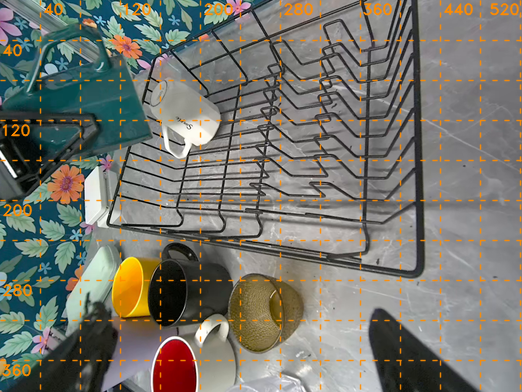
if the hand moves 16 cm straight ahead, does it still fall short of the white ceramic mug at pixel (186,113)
yes

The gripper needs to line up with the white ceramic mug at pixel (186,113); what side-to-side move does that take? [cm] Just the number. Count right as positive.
-8.1

